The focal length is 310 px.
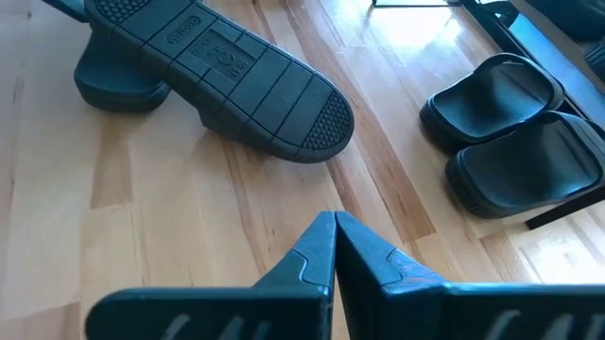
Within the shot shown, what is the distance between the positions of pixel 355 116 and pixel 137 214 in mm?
251

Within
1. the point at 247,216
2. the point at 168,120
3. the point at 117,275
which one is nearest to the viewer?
the point at 117,275

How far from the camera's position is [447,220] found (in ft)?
1.056

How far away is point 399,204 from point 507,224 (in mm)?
131

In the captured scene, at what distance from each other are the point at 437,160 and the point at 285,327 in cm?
36.4

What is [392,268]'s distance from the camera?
0.213 ft

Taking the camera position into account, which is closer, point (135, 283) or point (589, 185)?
point (135, 283)

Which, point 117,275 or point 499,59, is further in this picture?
point 499,59

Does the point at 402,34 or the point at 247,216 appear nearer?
the point at 247,216

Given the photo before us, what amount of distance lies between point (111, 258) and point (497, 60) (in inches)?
21.66

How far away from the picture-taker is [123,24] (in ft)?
0.800

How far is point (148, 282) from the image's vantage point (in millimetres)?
227

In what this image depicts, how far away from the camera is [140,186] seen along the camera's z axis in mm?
262

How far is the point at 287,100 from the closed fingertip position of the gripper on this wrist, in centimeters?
18.2

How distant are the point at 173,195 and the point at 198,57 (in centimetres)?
12.4

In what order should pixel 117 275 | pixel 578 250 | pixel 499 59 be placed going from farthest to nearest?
pixel 499 59 > pixel 578 250 > pixel 117 275

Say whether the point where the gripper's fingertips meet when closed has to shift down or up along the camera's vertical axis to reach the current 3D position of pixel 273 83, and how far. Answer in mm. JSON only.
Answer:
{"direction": "up", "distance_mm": 97}

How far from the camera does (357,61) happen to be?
1.379 ft

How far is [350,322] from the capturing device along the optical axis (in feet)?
0.274

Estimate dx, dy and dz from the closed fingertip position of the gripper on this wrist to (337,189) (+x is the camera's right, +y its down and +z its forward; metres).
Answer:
(0.020, 0.001, 0.200)

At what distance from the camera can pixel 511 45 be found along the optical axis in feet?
1.722

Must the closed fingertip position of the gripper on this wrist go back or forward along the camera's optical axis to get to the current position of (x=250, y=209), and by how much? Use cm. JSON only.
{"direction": "forward", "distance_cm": 16.7}

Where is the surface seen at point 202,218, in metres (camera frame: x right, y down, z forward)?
(-0.090, 0.041, 0.261)

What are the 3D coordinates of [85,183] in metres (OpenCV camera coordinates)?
(-0.185, 0.011, 0.252)

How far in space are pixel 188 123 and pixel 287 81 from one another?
0.110 m

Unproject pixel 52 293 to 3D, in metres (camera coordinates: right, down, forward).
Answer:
(-0.176, 0.085, 0.209)

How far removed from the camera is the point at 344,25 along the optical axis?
457mm
